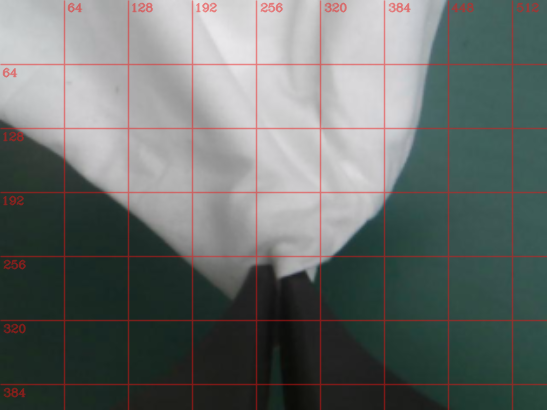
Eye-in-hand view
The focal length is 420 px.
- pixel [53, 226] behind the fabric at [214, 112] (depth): 3.7 cm
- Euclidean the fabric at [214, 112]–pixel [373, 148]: 6.4 cm
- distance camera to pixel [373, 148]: 16.6 cm
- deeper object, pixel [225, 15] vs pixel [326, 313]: pixel [225, 15]
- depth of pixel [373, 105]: 17.0 cm
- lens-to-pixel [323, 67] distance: 17.4 cm
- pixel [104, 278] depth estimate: 19.9 cm
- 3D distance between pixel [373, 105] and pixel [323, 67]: 2.6 cm
